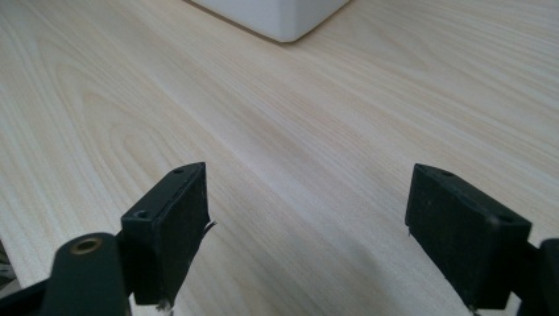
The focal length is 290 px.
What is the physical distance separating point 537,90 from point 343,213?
5.94 inches

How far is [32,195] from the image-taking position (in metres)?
0.145

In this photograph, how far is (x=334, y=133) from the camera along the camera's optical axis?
162 mm

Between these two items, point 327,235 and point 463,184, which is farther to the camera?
point 327,235

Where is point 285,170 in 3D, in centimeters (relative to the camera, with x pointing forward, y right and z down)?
(14.9, 0.3, 0.7)

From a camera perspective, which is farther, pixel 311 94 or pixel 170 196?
pixel 311 94

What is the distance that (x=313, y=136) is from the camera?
0.529ft

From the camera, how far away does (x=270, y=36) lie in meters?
0.203

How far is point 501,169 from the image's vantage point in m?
0.146

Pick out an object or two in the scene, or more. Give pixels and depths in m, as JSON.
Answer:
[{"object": "bin", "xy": [277, 16], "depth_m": 0.184}]

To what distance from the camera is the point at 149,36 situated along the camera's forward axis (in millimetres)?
217

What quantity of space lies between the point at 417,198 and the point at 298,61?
0.136 metres

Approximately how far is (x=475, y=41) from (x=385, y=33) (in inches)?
2.47

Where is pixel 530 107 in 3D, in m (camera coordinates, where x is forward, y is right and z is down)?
(0.168, 0.149, -0.030)

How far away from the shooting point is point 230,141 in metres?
0.161

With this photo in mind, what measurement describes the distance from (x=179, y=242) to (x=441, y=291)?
4.17 inches

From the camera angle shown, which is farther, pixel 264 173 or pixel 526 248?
pixel 264 173

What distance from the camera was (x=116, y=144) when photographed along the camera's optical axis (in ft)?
0.529
